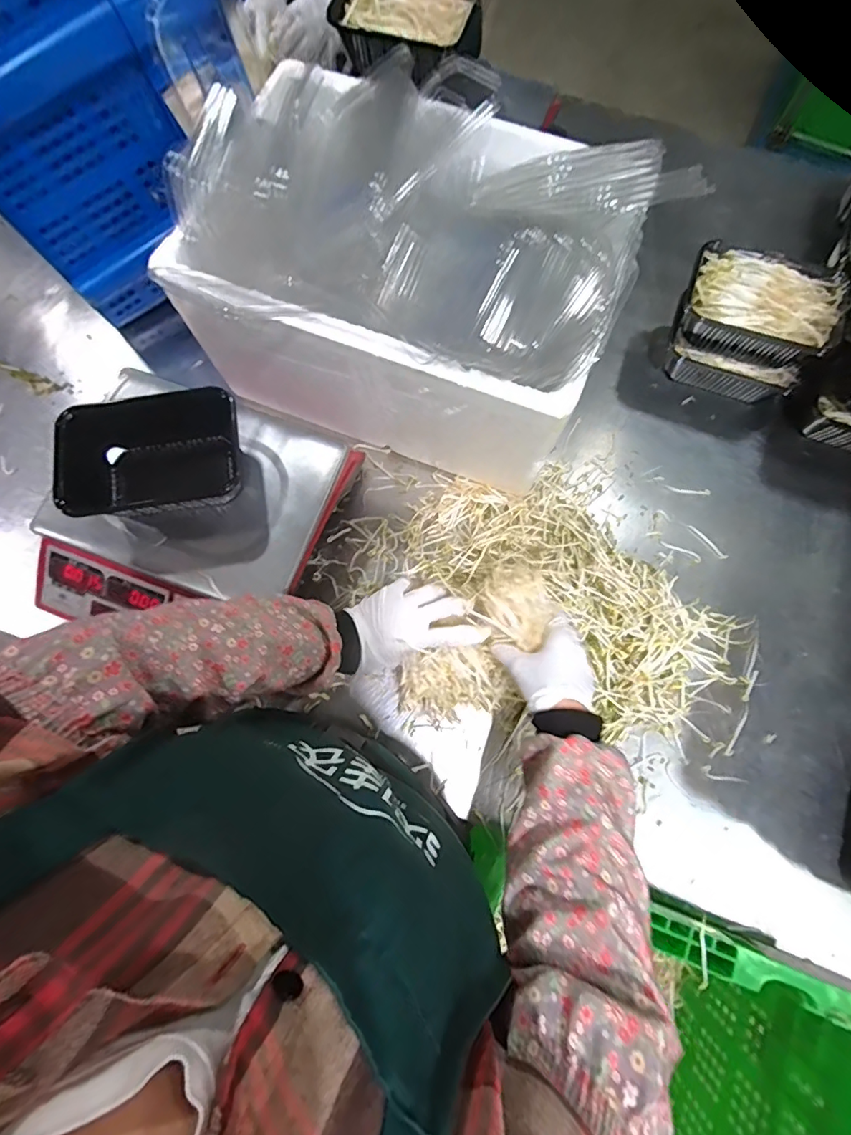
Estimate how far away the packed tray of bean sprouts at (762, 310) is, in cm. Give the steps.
Endpoints: (687, 289), (837, 327)
Physical size ~ 19.2 cm
Size in the image = sqrt((837 - 687)**2 + (327 - 289)**2) = 155 px
Focal length ~ 490 px
Distance = focal length * physical size / size in the image = 490 * 19.2 / 155 = 60.7 cm
